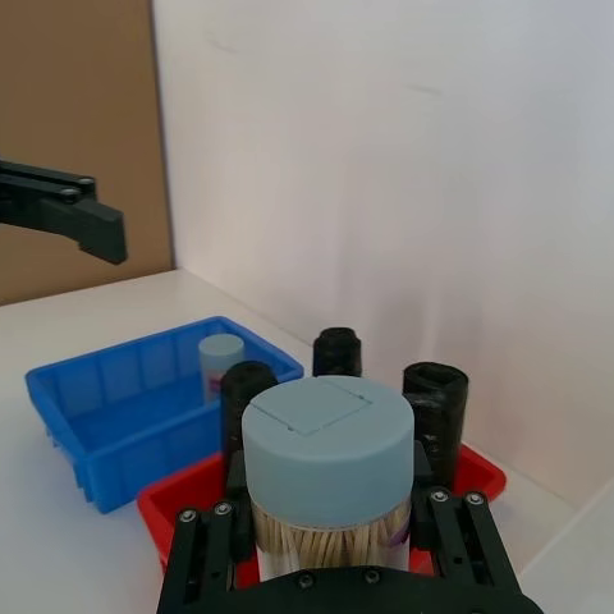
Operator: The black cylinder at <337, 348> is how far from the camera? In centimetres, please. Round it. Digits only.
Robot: 41
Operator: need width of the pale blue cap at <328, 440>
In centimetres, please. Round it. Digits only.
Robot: 4
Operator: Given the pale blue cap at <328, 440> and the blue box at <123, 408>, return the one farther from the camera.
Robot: blue box
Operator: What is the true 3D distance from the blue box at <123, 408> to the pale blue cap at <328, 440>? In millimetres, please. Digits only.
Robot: 521
